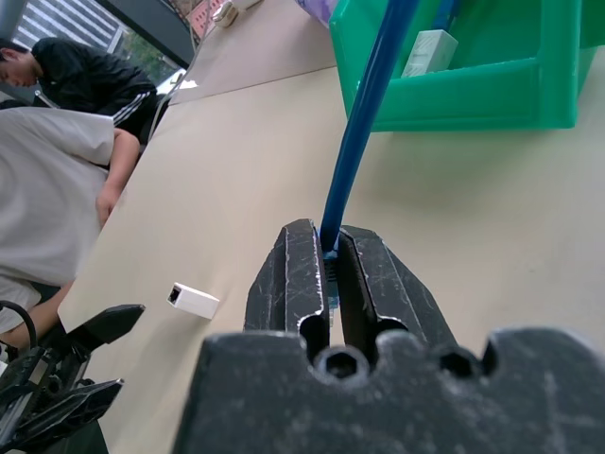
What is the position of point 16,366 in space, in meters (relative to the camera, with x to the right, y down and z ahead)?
(-0.198, 0.098, 0.259)

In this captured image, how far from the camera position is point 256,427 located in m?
0.04

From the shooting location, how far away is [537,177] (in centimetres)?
16.9

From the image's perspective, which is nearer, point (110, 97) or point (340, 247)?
point (340, 247)

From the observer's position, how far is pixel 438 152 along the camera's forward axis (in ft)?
0.70

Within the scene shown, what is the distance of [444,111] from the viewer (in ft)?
0.61

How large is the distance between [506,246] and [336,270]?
11.3cm

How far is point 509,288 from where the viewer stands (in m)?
0.16

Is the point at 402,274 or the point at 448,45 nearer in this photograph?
the point at 402,274

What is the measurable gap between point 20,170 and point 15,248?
0.541 feet

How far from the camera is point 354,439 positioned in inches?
1.52

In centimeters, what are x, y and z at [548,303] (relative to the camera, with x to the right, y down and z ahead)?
(9.8, 3.0, 14.6)

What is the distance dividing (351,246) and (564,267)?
0.380ft

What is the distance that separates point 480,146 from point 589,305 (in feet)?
0.31

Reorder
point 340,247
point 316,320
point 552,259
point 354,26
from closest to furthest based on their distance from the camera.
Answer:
point 316,320, point 340,247, point 552,259, point 354,26

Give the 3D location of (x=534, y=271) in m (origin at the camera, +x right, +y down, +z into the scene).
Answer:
(0.098, 0.019, 0.154)

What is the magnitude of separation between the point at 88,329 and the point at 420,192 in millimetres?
270

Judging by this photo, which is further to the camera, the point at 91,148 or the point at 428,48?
the point at 91,148

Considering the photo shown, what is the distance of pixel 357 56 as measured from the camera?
21.8 centimetres

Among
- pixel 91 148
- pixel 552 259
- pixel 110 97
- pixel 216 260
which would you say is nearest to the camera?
pixel 552 259

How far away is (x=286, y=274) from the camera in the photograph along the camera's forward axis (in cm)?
7.0

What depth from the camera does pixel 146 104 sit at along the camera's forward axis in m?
1.10

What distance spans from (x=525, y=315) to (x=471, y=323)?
0.84 inches
